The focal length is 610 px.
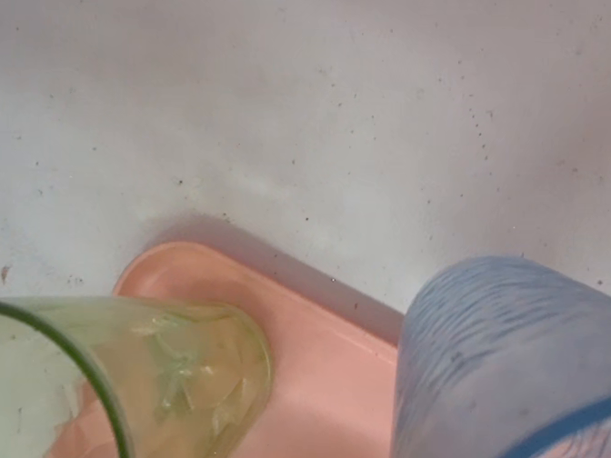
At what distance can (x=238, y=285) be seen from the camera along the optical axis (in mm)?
284

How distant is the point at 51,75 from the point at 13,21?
0.03 metres

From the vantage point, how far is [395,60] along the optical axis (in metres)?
0.27

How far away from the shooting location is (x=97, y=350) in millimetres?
156

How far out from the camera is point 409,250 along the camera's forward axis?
268 mm

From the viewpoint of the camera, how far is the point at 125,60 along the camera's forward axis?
30.5 centimetres

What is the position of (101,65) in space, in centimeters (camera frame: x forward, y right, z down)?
(30.8, -9.5, -7.4)

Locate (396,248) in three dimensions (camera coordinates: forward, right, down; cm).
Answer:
(26.9, 4.2, 0.8)

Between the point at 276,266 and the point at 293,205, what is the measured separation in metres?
0.03

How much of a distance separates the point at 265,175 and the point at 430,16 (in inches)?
3.94

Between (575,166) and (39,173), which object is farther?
(39,173)

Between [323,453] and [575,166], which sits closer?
[575,166]

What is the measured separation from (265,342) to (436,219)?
92mm

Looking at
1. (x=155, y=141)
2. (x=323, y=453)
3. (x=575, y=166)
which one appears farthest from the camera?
(x=155, y=141)

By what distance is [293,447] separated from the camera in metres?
0.28

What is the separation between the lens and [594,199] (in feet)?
0.81

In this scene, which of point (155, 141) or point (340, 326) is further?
point (155, 141)

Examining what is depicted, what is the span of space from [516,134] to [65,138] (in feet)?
0.70

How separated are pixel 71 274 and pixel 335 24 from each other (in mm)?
168

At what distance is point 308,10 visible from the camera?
28.1 centimetres

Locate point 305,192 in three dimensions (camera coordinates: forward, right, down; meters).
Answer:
(0.280, 0.001, -0.016)

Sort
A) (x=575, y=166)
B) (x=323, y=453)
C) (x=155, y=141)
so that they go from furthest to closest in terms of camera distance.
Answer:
(x=155, y=141), (x=323, y=453), (x=575, y=166)

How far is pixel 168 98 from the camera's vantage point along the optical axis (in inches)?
11.77
